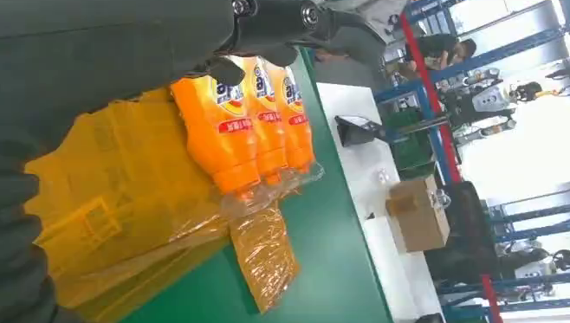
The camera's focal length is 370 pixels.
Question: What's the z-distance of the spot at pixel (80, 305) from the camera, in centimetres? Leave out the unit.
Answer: 28.3

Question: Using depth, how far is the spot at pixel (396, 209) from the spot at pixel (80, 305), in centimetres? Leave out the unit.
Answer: 94.7

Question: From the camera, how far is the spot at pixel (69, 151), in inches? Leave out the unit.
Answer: 12.2

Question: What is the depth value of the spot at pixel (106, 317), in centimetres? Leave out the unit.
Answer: 29.7

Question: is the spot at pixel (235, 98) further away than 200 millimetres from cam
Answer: Yes

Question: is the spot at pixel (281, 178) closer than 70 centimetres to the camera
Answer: Yes

